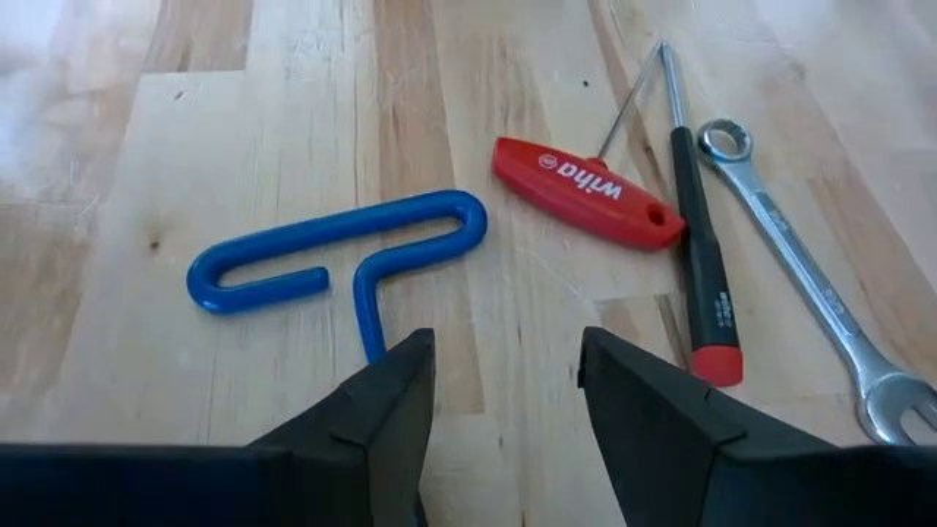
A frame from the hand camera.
If you read the image row by row starting at the top edge, which of the thin silver shaft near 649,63 or the red-handled screwdriver near 567,183 comes up first?
A: the red-handled screwdriver B: the thin silver shaft
B: the thin silver shaft
If image x increased to the left instead, would the x of the slim small screwdriver near 710,314 minus the x of the red-handled screwdriver near 567,183 be negative or positive?
A: positive B: negative
B: negative
Towing the slim small screwdriver near 710,314 and the thin silver shaft away from the lens together, is the slim small screwdriver near 710,314 the trailing one?
A: yes B: no
A: yes
Which side of the thin silver shaft do I nudge, left or right, so it ends up closer to the middle of the image?
A: left B: right
B: right
From the camera's perspective, if the gripper moves sideways to knock the thin silver shaft aside, is the gripper side farthest from the thin silver shaft its right or left?
A: right B: left
B: left
Which border of the image, left or right, is farther from the slim small screwdriver near 710,314?
A: left B: right
A: left
